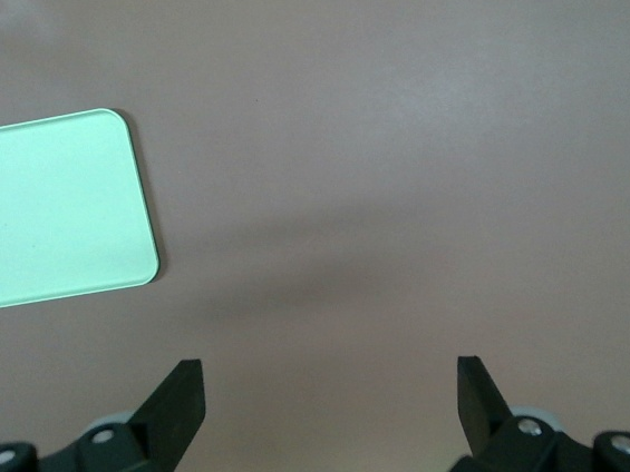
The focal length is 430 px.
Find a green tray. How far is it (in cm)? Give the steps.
Pixel: (75, 227)
Edges: (53, 118), (81, 294)
Span in pixels = sqrt((81 - 53)^2 + (294 - 118)^2) = 178 px
True span: about 26.8 cm
Distance from the camera = focal length * true span / span in pixels = 430 * 26.8 / 178 = 64.7 cm
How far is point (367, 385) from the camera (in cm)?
66.2
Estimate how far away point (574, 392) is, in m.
0.649
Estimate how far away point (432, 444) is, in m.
0.669
